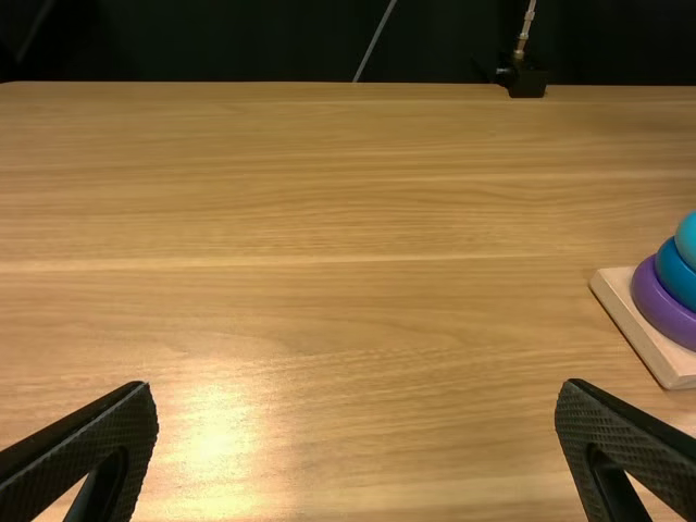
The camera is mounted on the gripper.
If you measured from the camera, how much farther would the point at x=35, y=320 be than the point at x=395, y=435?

47 mm.

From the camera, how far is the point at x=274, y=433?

214 mm.

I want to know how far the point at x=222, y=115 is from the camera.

485 mm.

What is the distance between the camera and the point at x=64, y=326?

259 mm.

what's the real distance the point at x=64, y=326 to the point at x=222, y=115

307 mm.

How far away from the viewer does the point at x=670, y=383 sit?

232 mm.

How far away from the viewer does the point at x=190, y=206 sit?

355 mm.

